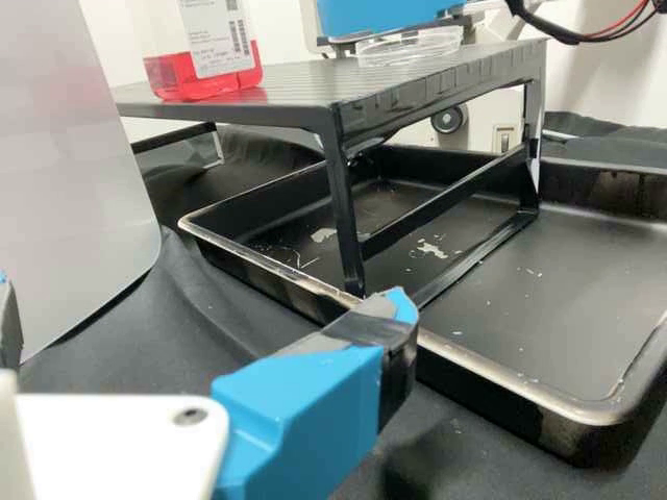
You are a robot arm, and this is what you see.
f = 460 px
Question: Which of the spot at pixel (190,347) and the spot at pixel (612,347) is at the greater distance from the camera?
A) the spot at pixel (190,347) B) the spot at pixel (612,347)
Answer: A

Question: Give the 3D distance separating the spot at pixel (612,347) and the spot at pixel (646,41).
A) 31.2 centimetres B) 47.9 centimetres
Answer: B

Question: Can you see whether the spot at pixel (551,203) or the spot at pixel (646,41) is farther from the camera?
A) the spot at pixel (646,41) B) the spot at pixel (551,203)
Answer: A

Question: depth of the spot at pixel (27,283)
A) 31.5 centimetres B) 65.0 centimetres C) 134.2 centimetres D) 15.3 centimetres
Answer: A

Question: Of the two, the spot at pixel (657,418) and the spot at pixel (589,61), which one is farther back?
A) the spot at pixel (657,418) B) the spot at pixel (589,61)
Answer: B

